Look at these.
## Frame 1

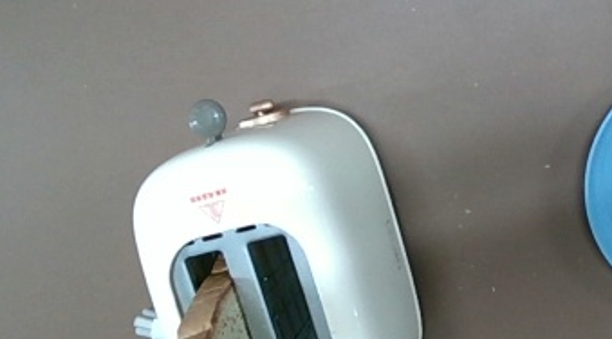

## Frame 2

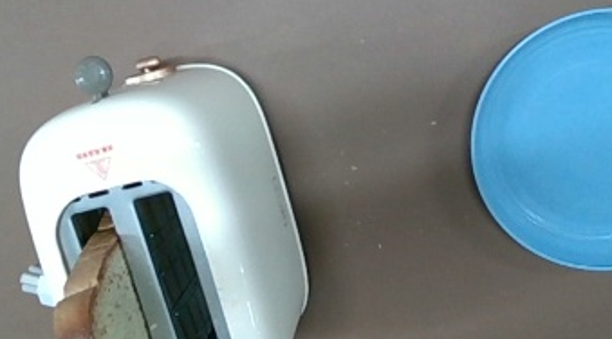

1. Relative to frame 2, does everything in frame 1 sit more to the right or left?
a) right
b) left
a)
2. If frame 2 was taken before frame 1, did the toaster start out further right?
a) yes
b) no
b)
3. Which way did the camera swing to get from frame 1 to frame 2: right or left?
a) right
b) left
a)
